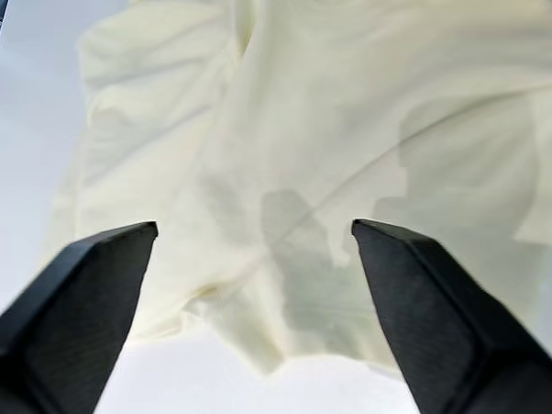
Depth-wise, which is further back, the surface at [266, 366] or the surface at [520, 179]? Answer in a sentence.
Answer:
Between the surface at [266, 366] and the surface at [520, 179], the object deeper in the scene is the surface at [266, 366].
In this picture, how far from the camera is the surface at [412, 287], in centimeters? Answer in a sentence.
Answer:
The surface at [412, 287] appears at a camera distance of 6.5 centimeters.
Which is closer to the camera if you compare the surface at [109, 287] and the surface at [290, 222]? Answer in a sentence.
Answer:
Between the surface at [290, 222] and the surface at [109, 287], the nearer to the camera turns out to be the surface at [109, 287].
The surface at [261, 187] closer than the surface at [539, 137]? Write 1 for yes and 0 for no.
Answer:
0
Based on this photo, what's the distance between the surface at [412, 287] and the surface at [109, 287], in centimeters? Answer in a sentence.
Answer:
From the surface at [412, 287] to the surface at [109, 287] it is 7.4 centimeters.
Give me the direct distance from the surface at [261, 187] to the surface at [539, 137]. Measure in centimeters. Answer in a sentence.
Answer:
A straight line from the surface at [261, 187] to the surface at [539, 137] would be 13.2 centimeters long.
